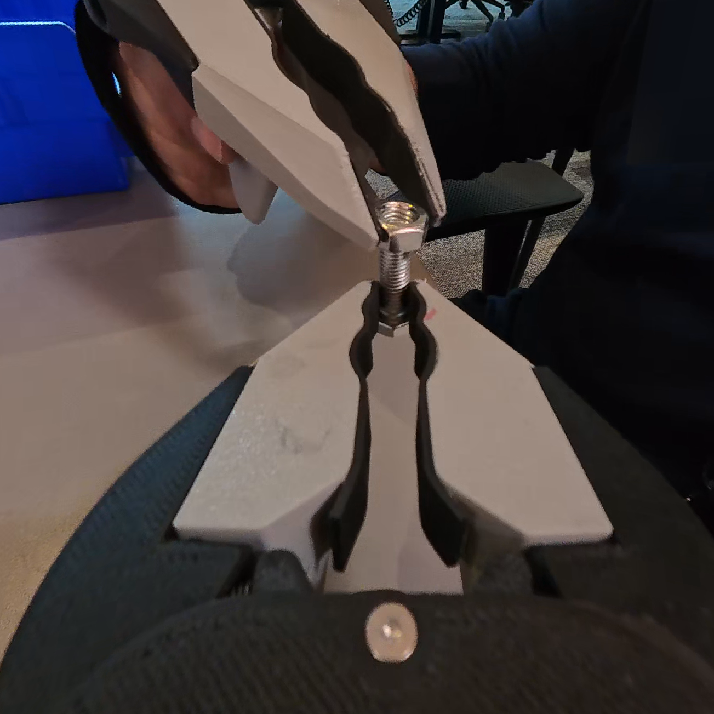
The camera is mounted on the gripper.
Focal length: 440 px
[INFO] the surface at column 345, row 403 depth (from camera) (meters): 0.09
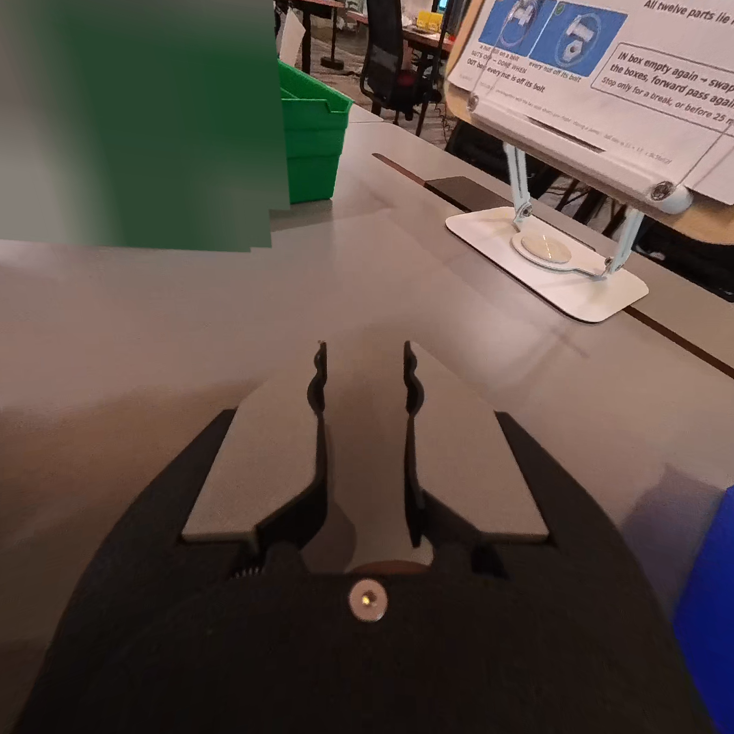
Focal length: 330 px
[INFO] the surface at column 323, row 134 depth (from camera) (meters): 0.36
